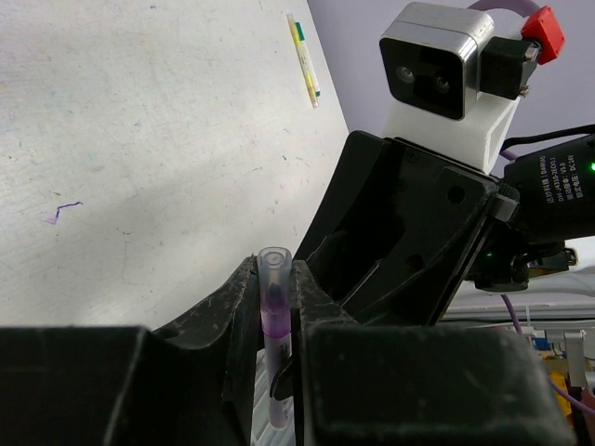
In this image, which is closer: the surface at [143, 17] or the surface at [317, 228]? Use a full sentence.
Looking at the surface at [143, 17] and the surface at [317, 228], the camera sits closer to the surface at [317, 228].

Work out whether the surface at [470, 104] or the surface at [538, 312] is the more distant one. Use a full sentence.
Between the surface at [470, 104] and the surface at [538, 312], the more distant from the lens is the surface at [538, 312].

how far away is the surface at [490, 87] from the camera in this shot
I need it in cm. No need to be exact. Use a full sentence.
The surface at [490, 87] is at a depth of 15 centimetres.

Range to the surface at [230, 172] in cm? No need to be exact. Use a full sentence.
Along the camera's viewing axis, the surface at [230, 172] is 41 centimetres out.

How far back from the lens is the surface at [490, 213] in cm? No need to be exact. Use a full sentence.
From the lens, the surface at [490, 213] is about 16 centimetres away.

